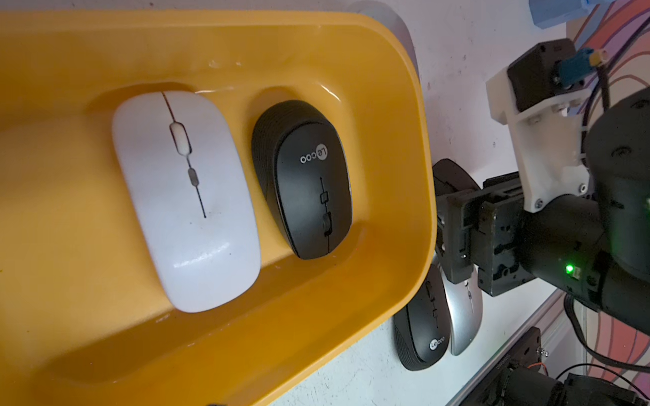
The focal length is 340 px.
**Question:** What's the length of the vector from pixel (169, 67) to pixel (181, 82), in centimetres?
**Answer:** 2.2 cm

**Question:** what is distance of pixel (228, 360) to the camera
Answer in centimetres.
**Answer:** 19.2 cm

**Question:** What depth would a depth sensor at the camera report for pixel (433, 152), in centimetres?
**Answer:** 32.2 cm

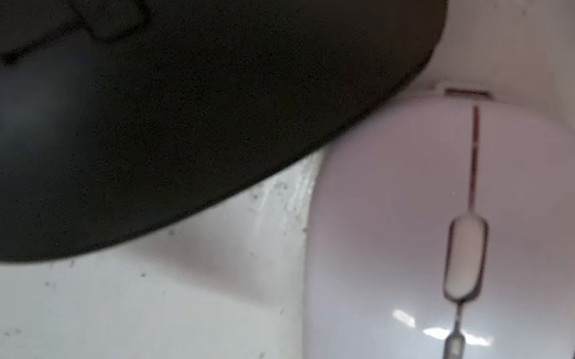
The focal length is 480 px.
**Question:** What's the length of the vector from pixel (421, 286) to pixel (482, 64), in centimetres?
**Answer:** 4.1 cm

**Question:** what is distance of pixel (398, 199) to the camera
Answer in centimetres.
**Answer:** 7.9 cm

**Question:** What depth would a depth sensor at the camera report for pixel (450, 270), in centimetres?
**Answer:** 8.0 cm

